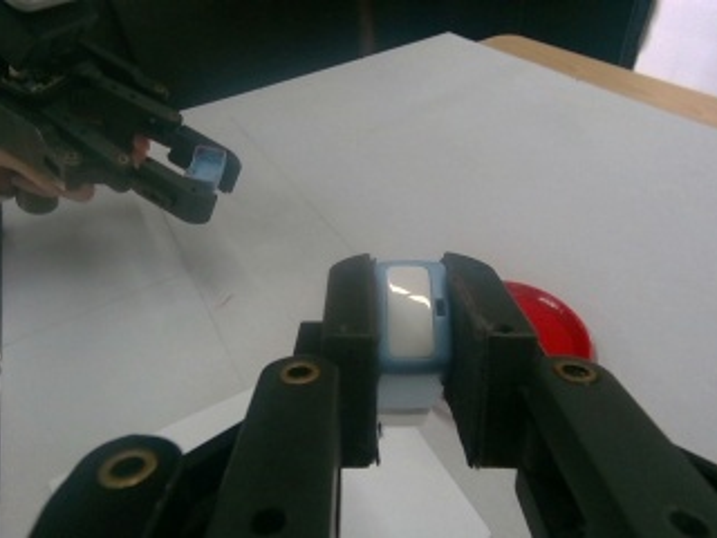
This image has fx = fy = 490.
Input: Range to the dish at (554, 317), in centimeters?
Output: about 22.9 centimeters
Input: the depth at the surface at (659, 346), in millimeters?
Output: about 227 millimeters
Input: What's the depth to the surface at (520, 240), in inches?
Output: about 11.5 inches
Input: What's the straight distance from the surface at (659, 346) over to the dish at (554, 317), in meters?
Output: about 0.051 meters
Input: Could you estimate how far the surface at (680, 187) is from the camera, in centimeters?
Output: about 31.6 centimeters
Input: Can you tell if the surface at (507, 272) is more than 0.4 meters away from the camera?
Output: no
